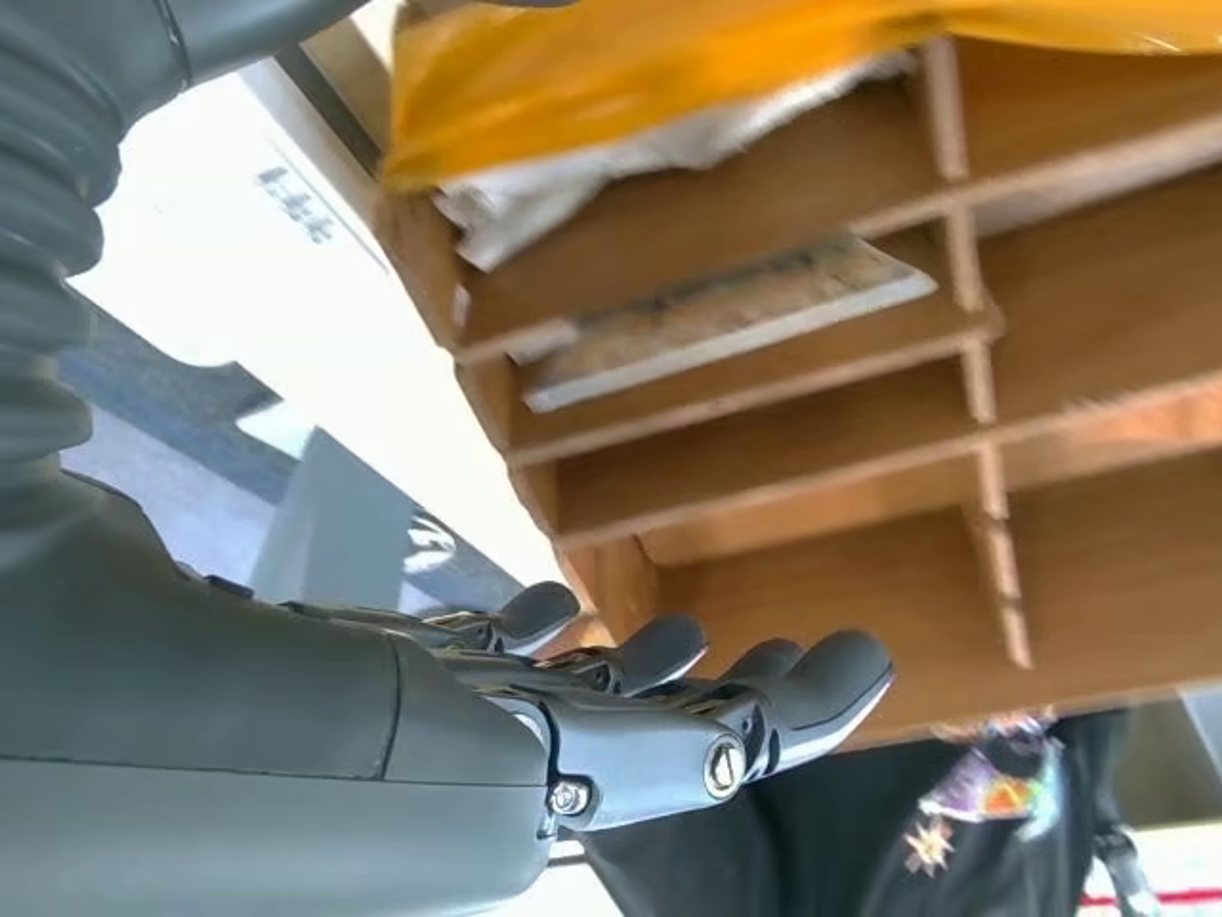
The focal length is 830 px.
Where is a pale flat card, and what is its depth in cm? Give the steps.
Pixel: (728, 323)
Opposite edges: (537, 372), (900, 260)
Span in pixels = √((900 - 537)² + (372 - 260)²) = 380 px
True span ≈ 7.9 cm
Distance from the camera = focal length · true span / span in pixels = 830 · 7.9 / 380 = 17.3 cm
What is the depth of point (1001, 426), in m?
0.17
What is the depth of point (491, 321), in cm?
17.0
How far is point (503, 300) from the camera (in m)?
0.17
